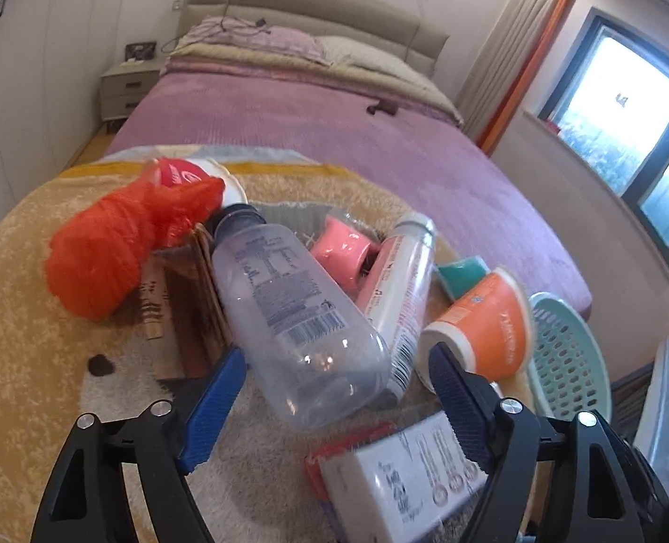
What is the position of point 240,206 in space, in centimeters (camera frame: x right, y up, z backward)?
(-6.5, 4.5, -19.2)

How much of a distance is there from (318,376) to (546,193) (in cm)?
220.2

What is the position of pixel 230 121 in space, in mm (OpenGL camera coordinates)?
(-313, 452, -752)

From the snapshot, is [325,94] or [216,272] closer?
[216,272]

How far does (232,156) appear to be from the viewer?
297mm

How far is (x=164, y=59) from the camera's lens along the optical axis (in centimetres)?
130.0

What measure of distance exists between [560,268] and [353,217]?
3.507 ft

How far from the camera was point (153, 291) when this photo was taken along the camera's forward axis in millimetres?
150

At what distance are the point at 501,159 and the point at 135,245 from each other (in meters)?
2.479

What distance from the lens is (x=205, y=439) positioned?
70 millimetres

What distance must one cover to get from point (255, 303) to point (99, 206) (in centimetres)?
11.4

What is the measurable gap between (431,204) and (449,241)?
0.147 meters

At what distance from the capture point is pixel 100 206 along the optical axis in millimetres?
124

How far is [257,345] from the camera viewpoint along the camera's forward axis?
120 millimetres

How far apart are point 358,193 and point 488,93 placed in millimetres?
2368

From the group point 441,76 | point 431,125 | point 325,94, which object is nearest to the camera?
point 325,94

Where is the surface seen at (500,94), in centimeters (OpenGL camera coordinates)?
(129.5, 139.7, -169.2)

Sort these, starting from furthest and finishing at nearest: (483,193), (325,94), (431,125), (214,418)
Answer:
(431,125)
(325,94)
(483,193)
(214,418)

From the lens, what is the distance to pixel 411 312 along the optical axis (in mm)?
181

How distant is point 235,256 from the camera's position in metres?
0.149

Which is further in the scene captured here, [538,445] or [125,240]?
[125,240]

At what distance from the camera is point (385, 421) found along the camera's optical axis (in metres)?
0.178

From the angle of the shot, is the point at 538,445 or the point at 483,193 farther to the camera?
the point at 483,193
